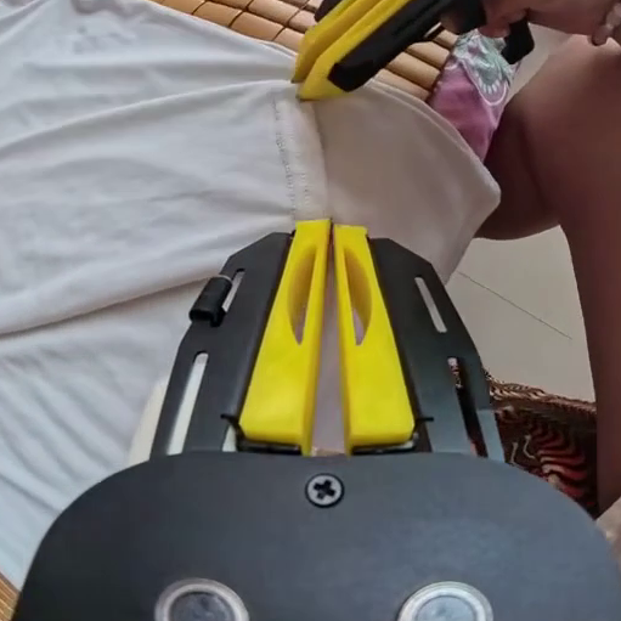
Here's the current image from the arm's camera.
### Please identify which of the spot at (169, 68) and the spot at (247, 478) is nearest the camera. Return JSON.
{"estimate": "spot at (247, 478)"}

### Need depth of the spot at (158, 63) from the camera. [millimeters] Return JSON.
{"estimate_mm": 201}

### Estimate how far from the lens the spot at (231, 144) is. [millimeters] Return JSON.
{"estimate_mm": 199}

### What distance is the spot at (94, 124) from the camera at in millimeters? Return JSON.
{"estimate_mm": 202}

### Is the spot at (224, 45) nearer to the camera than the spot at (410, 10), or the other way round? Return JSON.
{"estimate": "spot at (410, 10)"}

